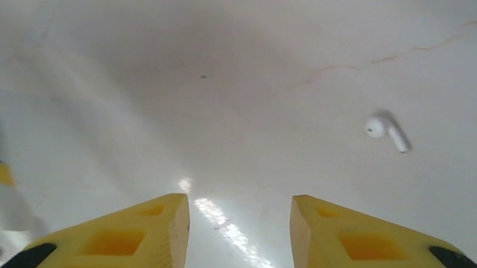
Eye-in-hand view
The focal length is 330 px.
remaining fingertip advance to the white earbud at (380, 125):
13.6 cm.
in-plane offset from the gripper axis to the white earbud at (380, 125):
Right by 10.3 cm and down by 5.8 cm.
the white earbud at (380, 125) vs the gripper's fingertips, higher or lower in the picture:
Higher.
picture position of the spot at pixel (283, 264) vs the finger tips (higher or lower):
Lower.
